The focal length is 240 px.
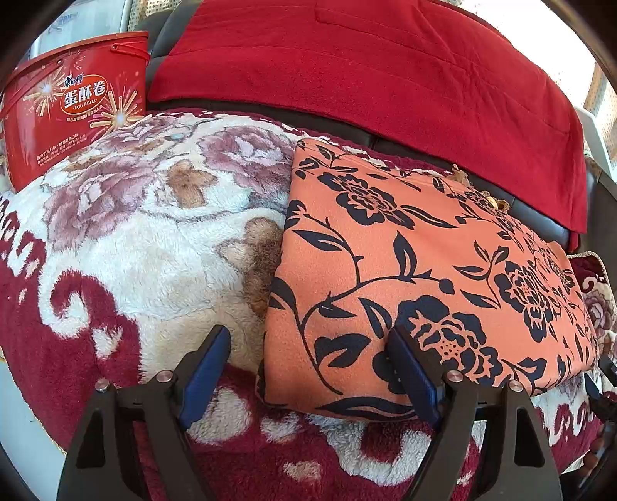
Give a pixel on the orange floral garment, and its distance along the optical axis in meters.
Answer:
[417,277], 0.126 meters

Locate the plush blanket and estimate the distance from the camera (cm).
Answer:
[135,239], 11.7 cm

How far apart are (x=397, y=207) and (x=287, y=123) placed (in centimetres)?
29.3

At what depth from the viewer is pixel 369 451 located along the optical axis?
90 millimetres

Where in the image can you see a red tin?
(77, 104)

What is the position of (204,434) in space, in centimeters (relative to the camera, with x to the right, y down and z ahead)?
(-4.6, 7.7, 7.9)

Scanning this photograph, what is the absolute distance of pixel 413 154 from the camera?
356mm

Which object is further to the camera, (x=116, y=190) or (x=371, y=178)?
(x=371, y=178)

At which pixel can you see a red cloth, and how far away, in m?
(386, 77), 0.320 m

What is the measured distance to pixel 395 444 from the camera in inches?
3.62

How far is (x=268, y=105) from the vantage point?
0.351 m

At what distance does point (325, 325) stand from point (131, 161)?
0.784ft

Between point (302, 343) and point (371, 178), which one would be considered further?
point (371, 178)

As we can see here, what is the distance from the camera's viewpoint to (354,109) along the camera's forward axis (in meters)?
0.343

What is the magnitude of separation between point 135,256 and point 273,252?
0.289 ft

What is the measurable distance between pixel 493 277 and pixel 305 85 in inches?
16.16

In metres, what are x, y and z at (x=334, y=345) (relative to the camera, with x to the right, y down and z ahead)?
(0.012, 0.036, 0.100)

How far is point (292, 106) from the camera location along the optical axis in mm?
349

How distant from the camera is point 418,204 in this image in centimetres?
18.2

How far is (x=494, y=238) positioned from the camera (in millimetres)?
158
